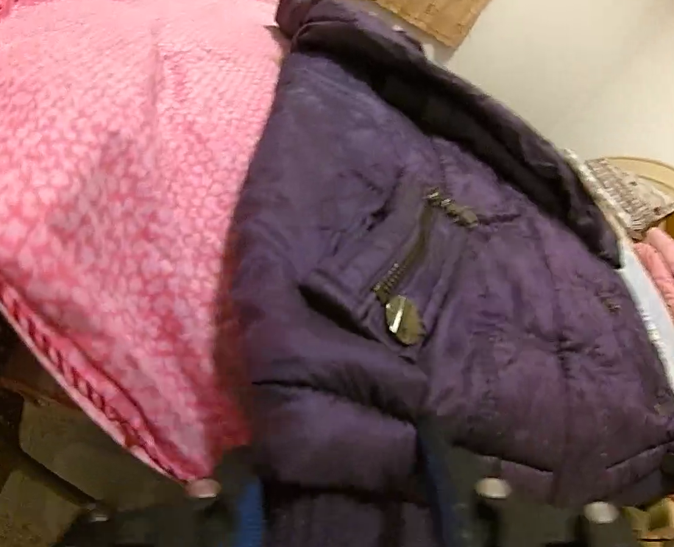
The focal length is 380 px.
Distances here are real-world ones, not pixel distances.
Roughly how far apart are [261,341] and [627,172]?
2043 millimetres

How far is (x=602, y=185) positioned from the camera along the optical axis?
135.8 centimetres

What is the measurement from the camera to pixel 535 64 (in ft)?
5.948

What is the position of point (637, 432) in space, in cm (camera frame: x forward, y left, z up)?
(16.9, -20.1, -9.8)

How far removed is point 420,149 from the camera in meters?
0.215

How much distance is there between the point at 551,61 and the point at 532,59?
13.8 cm

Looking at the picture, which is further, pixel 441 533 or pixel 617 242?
pixel 617 242

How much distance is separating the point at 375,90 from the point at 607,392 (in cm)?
24.7

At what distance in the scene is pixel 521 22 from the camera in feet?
5.404

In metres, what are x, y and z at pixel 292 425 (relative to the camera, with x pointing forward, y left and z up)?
(0.073, 0.010, -0.032)

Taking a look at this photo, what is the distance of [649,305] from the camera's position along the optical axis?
60.4 cm

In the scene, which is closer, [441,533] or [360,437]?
[441,533]

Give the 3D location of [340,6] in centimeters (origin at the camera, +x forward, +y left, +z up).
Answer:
(23.6, 0.0, 21.1)

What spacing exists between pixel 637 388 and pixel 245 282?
27.8 cm

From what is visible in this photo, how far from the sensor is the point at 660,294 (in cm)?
78.8

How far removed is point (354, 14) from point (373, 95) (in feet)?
0.251

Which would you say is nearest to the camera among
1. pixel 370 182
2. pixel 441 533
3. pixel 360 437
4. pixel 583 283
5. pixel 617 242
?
pixel 441 533

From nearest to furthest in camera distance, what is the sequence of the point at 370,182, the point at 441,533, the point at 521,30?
1. the point at 441,533
2. the point at 370,182
3. the point at 521,30

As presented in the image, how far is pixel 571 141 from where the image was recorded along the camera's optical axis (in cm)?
193.0

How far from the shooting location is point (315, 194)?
12.6cm

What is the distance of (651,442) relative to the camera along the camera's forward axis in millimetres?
174

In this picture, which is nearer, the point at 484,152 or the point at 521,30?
the point at 484,152

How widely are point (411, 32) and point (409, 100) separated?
6.682ft
